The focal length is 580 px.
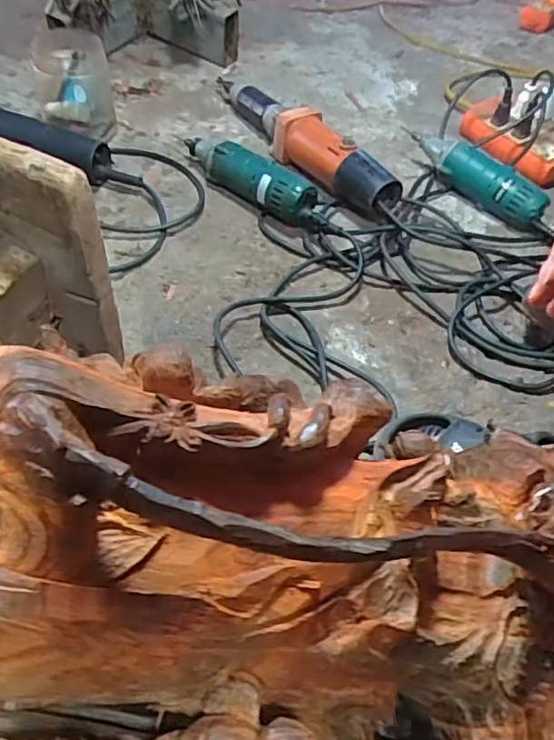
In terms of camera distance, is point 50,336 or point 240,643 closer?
point 240,643

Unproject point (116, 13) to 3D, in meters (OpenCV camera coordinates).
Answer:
(-0.260, -0.578, 0.942)

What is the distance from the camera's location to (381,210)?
28.77 inches

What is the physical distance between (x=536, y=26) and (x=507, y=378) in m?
0.959

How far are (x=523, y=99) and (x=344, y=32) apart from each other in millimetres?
434

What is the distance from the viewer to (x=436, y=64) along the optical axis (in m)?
1.072

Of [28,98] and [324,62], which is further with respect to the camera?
[324,62]

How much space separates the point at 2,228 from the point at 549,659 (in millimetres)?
415

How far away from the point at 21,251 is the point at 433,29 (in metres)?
1.076

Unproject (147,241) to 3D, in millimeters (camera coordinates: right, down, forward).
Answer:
(-155, -154, 696)

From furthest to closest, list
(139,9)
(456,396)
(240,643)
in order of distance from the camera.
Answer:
1. (139,9)
2. (456,396)
3. (240,643)

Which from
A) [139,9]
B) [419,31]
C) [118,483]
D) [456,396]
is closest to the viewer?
[118,483]

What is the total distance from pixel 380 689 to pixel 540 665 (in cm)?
7.2

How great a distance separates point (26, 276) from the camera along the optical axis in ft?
1.343

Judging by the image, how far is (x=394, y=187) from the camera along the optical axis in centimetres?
72.0

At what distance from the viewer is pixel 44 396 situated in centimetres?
20.2

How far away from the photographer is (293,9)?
46.36 inches

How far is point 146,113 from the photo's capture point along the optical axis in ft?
2.946

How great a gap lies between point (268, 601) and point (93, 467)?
85 mm

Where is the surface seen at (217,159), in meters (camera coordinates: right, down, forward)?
(-0.076, -0.270, 0.746)

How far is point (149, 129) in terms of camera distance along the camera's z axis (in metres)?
0.856

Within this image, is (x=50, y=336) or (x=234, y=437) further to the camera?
(x=50, y=336)

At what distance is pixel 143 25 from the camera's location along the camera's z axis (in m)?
1.016
